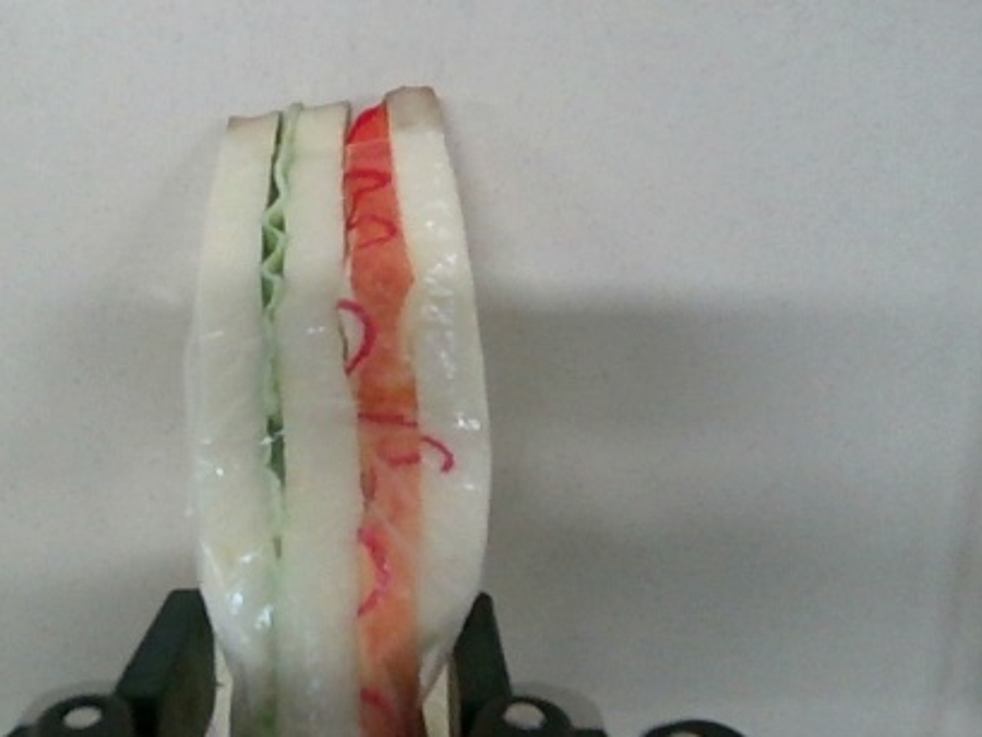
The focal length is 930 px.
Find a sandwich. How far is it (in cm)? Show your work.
Position in the image: (337, 474)
Edge pixels: (190, 501), (488, 492)
Size in pixels = sqrt((488 - 190)^2 + (501 - 492)^2) = 298 px
Physical size: about 4.6 cm
Depth = focal length * physical size / size in pixels = 930 * 4.6 / 298 = 14.4 cm
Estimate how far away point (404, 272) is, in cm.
15.3
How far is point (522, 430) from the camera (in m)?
0.22
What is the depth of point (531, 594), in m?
0.23
